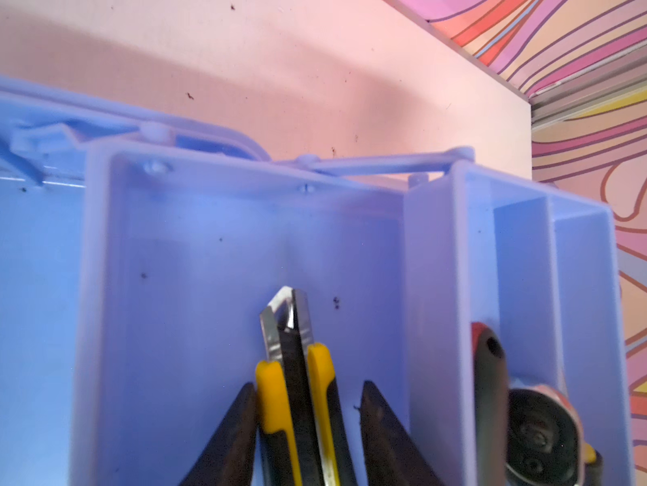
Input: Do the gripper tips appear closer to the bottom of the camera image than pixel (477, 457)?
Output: no
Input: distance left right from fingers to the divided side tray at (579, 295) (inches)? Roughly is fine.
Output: 5 in to the right
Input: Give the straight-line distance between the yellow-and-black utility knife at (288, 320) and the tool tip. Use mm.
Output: 25 mm
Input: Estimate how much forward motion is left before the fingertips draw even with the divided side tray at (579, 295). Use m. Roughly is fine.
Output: 0.04 m
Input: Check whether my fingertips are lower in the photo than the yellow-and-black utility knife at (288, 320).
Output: yes
